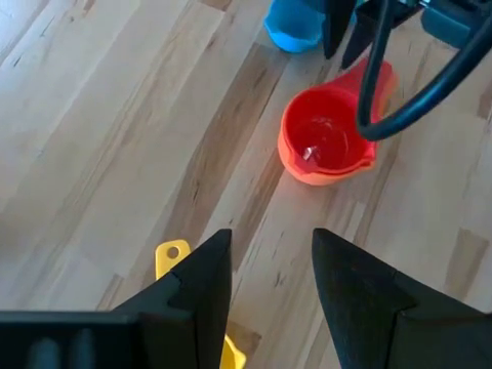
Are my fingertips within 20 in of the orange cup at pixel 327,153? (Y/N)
Y
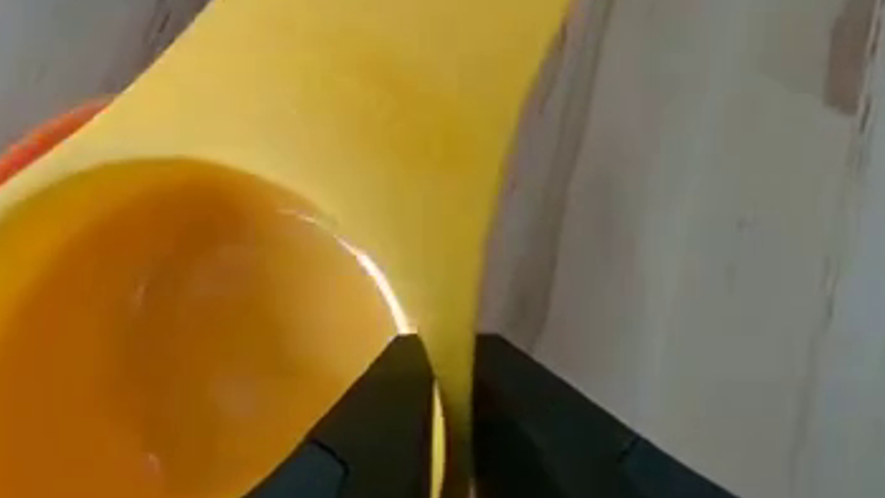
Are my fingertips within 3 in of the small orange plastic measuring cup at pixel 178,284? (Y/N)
Y
